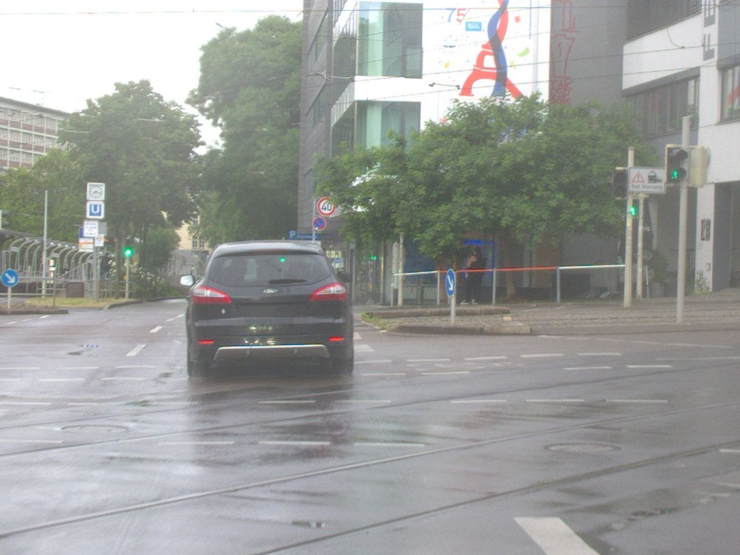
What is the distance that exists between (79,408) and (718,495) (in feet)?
24.0

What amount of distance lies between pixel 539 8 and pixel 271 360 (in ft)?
138

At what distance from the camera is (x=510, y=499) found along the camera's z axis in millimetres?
11344

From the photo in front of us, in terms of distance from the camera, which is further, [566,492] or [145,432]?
[145,432]

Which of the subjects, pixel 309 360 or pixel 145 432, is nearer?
pixel 145 432

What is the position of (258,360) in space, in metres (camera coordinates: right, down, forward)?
(-1.17, 0.87, 20.25)

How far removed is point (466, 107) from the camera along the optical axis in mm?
60829

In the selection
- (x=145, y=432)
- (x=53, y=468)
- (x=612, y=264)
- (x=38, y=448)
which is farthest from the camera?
(x=612, y=264)

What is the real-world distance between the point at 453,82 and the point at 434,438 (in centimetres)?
4705

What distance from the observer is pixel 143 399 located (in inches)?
712

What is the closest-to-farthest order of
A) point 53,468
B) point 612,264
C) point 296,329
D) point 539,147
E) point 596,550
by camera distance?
point 596,550 → point 53,468 → point 296,329 → point 539,147 → point 612,264

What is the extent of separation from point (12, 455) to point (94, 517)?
9.96 ft

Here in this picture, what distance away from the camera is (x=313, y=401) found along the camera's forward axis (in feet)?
57.8

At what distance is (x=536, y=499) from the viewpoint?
11433 mm

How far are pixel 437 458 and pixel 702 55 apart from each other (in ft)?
138

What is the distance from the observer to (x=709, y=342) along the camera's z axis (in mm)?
24832

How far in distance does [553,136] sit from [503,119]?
529cm

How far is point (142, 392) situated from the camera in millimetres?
18773

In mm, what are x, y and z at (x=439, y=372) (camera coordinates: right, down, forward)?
(764, 1032, 21161)

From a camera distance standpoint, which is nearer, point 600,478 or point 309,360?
point 600,478

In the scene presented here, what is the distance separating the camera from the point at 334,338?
1970cm

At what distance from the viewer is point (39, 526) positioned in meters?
10.1

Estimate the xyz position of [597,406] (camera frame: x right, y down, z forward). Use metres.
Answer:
(2.02, 1.14, 17.12)
